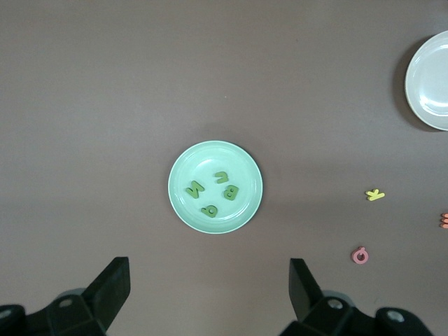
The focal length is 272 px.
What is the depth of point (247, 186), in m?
0.588
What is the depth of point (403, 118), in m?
0.572
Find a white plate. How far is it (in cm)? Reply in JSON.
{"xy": [430, 80], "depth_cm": 54.9}
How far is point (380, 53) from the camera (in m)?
0.559
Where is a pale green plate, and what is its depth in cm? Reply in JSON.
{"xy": [182, 211], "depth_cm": 58.9}
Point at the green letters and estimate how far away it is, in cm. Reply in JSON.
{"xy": [232, 191], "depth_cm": 58.9}
